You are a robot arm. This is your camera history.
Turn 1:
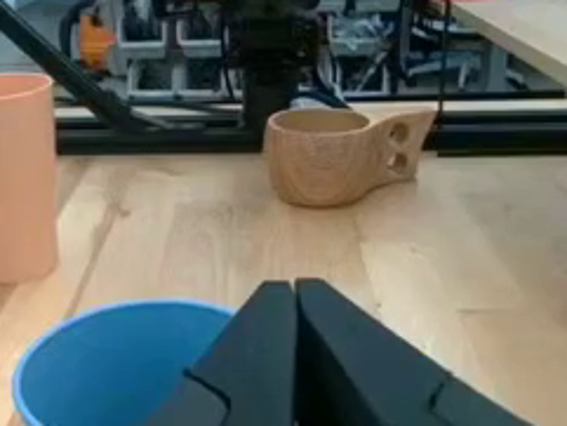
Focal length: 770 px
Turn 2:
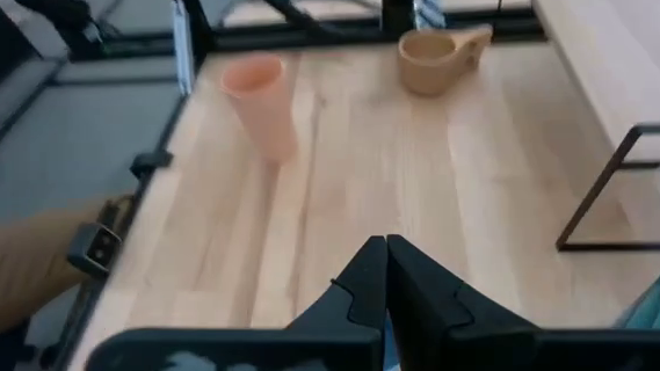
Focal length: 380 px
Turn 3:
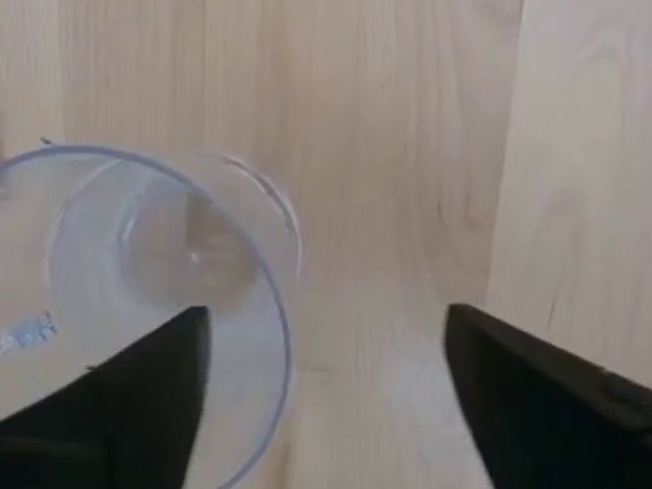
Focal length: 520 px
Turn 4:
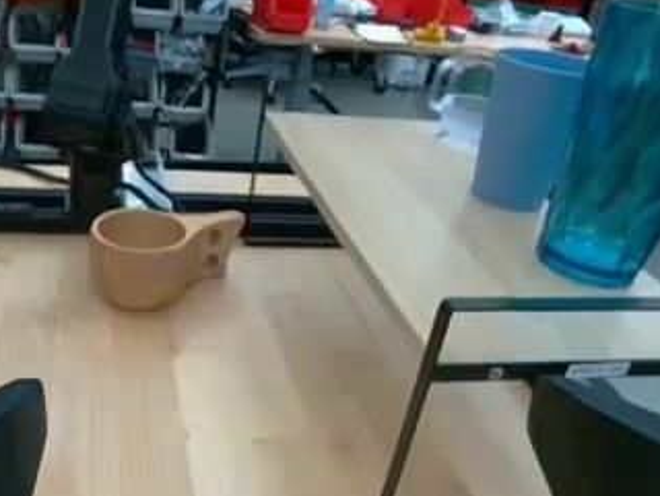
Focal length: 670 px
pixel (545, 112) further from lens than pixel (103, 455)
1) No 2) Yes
2) Yes
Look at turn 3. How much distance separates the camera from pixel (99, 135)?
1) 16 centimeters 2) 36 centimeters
1) 16 centimeters
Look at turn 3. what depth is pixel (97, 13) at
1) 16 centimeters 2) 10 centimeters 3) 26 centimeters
1) 16 centimeters
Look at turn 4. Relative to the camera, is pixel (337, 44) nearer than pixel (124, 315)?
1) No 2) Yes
1) No
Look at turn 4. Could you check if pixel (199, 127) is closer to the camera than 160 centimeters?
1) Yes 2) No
2) No
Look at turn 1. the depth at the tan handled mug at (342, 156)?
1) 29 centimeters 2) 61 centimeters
2) 61 centimeters
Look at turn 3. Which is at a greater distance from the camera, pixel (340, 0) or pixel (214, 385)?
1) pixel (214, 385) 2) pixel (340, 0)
1) pixel (214, 385)
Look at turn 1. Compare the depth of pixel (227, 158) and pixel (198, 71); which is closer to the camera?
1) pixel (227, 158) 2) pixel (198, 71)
1) pixel (227, 158)
